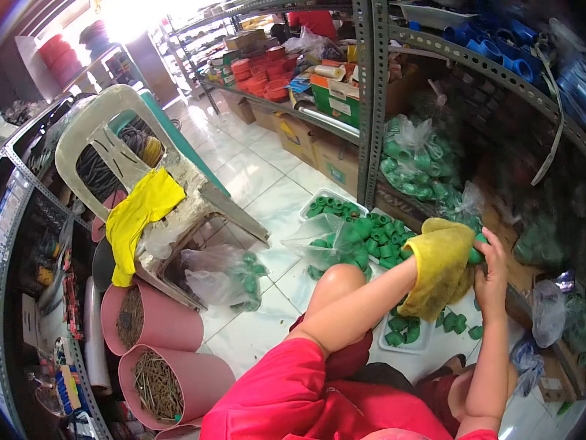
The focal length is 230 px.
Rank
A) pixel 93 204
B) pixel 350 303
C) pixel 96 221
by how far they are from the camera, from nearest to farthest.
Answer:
pixel 350 303
pixel 93 204
pixel 96 221

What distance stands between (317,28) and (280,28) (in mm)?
474

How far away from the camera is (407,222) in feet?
2.671

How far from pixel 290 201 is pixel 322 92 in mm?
559

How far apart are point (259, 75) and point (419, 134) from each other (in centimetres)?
80.9

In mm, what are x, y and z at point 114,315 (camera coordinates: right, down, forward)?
(-694, 362, 612)

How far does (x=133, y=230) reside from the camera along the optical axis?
1.900 ft

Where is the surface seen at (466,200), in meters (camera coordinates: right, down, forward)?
(0.523, -0.063, 0.534)

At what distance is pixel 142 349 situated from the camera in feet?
1.733

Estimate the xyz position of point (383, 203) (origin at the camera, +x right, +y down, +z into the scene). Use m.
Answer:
(0.359, -0.066, 0.843)

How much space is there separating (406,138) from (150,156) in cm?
151.6

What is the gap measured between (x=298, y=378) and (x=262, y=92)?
1.096 meters

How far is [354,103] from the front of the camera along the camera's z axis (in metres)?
0.647

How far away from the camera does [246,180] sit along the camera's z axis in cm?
130.2

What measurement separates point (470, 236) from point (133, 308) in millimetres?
1032

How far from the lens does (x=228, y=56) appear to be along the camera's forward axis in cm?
103.9

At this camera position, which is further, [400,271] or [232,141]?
[232,141]

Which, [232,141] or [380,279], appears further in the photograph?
[232,141]

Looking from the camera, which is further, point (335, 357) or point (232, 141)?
point (232, 141)

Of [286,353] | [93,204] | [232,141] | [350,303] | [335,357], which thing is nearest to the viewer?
[286,353]

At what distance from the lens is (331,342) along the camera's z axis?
1.044 ft

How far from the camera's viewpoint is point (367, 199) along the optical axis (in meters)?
0.901

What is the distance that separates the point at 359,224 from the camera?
828 millimetres
